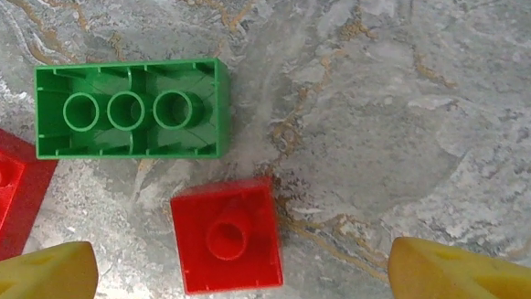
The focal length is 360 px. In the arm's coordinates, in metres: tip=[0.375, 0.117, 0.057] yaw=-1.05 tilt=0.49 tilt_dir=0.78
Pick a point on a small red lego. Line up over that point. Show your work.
Small red lego: pixel (226, 234)
Spot straight below the gripper: (252, 234)
Offset right in the picture ≈ -0.008 m
Offset up in the picture ≈ 0.000 m
Picture right, in the arm's axes = (cos(yaw), sin(yaw)) = (cos(-1.05), sin(-1.05)) = (0.498, -0.867)
Picture up, in the arm's axes = (-sin(yaw), cos(yaw)) = (0.867, 0.498)
Move = offset right × picture right + offset up × picture up = -0.008 × (0.498, -0.867) + 0.000 × (0.867, 0.498) = (-0.004, 0.007) m
Target = tip + move = (0.375, 0.117) + (-0.004, 0.007) = (0.371, 0.124) m
Distance to move = √((-0.004)² + 0.007²) = 0.008 m
Lined up already (within 0.02 m)? 0.008 < 0.02, so yes
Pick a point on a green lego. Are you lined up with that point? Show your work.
Green lego: pixel (130, 110)
Spot straight below the gripper: (252, 234)
Offset right in the picture ≈ -0.043 m
Offset up in the picture ≈ 0.042 m
Picture right, in the arm's axes = (cos(yaw), sin(yaw)) = (cos(-1.05), sin(-1.05)) = (0.498, -0.867)
Picture up, in the arm's axes = (-sin(yaw), cos(yaw)) = (0.867, 0.498)
Move = offset right × picture right + offset up × picture up = -0.043 × (0.498, -0.867) + 0.042 × (0.867, 0.498) = (0.015, 0.058) m
Target = tip + move = (0.375, 0.117) + (0.015, 0.058) = (0.390, 0.175) m
Distance to move = √(0.015² + 0.058²) = 0.060 m
Lined up (within 0.02 m)? 0.060 ≥ 0.02, so no
